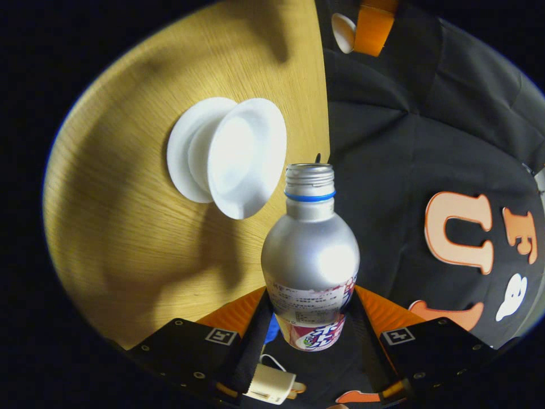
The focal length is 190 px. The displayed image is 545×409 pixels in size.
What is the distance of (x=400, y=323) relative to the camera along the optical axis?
5.9cm

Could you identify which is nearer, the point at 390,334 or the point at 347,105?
the point at 390,334

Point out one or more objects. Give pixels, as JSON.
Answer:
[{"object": "silver water bottle", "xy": [310, 255]}]

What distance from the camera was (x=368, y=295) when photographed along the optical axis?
10.0 centimetres

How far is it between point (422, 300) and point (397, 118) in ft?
2.10

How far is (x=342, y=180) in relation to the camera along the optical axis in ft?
1.65

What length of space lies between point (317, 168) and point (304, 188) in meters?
0.01

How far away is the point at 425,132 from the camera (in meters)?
0.39

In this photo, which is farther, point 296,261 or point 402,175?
point 402,175

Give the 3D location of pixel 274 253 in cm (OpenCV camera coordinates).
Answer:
(0.0, 2.7, 8.7)

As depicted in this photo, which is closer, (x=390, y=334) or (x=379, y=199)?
(x=390, y=334)

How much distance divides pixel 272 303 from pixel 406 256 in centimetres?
39.9

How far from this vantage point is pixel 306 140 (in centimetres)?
34.2

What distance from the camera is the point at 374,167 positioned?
0.46 meters

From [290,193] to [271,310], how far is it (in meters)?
0.10

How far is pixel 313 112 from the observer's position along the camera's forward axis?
1.079 ft

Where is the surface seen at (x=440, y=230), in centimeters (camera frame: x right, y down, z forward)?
(41.1, 7.2, 30.4)

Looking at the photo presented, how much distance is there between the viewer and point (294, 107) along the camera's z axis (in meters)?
0.25
